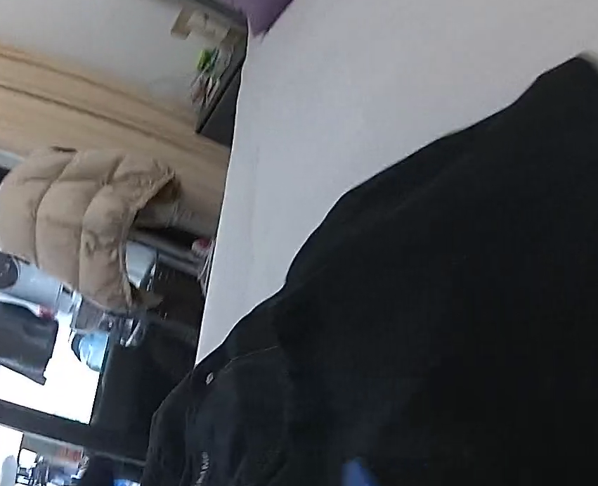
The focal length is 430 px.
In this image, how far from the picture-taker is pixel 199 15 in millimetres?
1721

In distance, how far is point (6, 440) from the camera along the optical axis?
5.458ft

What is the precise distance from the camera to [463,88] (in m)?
0.270

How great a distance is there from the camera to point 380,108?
36.4cm

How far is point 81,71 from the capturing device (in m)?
1.787

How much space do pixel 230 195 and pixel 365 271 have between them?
1.623ft

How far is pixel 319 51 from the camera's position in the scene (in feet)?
1.939

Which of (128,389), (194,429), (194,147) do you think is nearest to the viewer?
(194,429)

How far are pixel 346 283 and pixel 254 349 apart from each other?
0.107 m

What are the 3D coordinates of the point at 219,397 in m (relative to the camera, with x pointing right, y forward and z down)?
(-0.063, 0.326, 0.124)

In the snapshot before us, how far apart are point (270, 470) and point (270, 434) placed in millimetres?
26

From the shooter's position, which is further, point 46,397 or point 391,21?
point 46,397

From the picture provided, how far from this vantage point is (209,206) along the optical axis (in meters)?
1.703

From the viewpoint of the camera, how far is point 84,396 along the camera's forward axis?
2.119 metres

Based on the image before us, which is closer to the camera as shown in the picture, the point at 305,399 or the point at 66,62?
the point at 305,399

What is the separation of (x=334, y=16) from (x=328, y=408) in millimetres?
580

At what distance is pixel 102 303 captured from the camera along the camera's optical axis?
4.021ft

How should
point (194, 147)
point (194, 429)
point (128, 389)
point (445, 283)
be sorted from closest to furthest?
1. point (445, 283)
2. point (194, 429)
3. point (128, 389)
4. point (194, 147)

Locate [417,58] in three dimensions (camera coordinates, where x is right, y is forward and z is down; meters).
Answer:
(0.105, 0.340, -0.162)

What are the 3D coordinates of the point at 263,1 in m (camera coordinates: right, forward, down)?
(-0.063, 1.025, -0.655)

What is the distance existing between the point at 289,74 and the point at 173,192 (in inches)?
34.45

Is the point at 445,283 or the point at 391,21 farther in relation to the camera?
the point at 391,21

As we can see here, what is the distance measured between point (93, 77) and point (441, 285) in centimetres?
208.8
